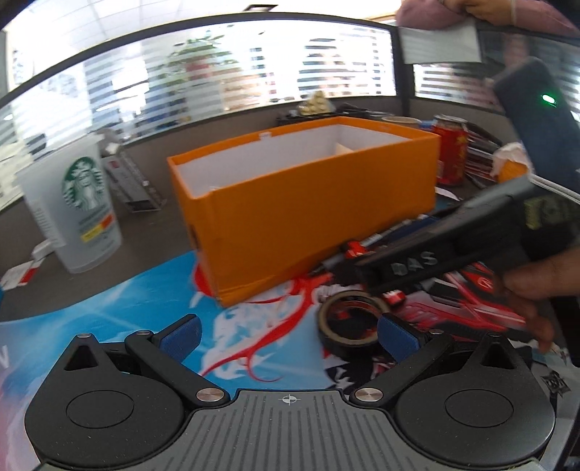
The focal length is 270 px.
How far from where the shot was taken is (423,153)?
261mm

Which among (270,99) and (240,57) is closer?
(240,57)

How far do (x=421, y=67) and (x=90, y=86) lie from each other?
77.9 centimetres

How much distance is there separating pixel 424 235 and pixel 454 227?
0.019 m

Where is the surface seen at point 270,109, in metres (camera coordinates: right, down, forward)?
(-0.042, -0.295, 0.511)

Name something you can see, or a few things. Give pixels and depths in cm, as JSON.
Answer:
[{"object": "tape roll", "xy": [350, 328], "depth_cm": 19.6}]

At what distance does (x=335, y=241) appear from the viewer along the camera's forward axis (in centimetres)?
24.8

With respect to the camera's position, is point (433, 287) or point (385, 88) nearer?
point (433, 287)

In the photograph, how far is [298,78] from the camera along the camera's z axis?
509mm

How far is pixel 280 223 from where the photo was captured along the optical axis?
0.211 metres

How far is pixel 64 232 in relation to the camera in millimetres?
268

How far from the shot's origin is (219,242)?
0.194m

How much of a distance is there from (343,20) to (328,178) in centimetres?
56.7

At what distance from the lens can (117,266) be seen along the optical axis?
1.017 feet

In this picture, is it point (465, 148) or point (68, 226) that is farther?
point (465, 148)

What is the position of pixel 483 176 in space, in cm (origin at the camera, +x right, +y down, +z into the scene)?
(37.0, -14.3, 41.2)

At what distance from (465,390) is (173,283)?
27.2 cm

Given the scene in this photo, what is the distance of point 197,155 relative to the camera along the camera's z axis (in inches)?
12.95
